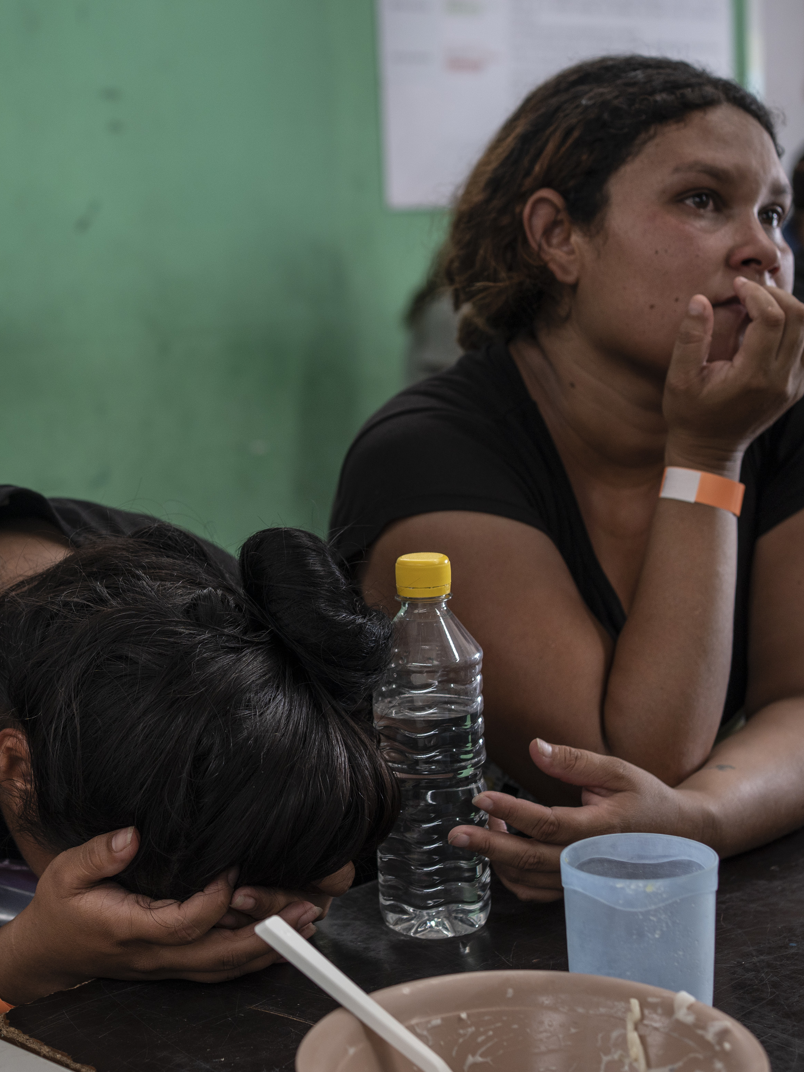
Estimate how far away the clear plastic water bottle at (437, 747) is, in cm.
110.5
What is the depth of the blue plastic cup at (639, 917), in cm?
85.8
